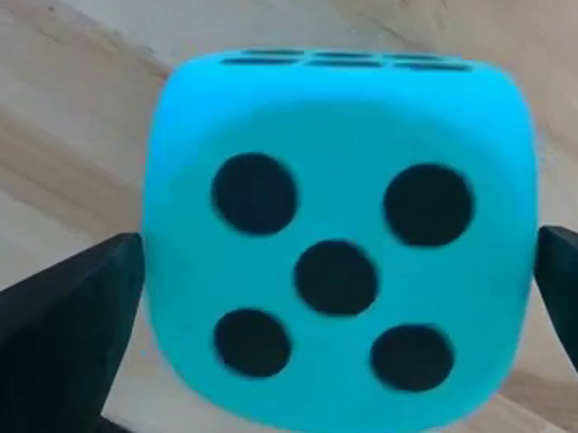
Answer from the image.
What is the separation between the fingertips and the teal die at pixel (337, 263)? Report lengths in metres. 0.004 m
